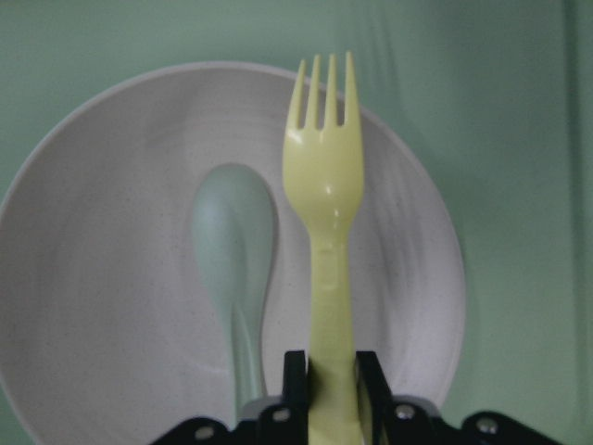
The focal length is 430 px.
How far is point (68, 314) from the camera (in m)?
0.20
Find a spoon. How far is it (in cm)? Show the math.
Position in the image: (233, 210)
Edges: (233, 164), (233, 375)
Span in the image = 375 - 164 = 211 px
Actual span ~ 9.9 cm
Depth = focal length * actual span / span in the image = 430 * 9.9 / 211 = 20.2 cm
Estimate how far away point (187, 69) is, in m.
0.17
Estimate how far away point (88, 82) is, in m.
0.19
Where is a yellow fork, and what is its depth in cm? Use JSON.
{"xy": [321, 159], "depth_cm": 15.1}
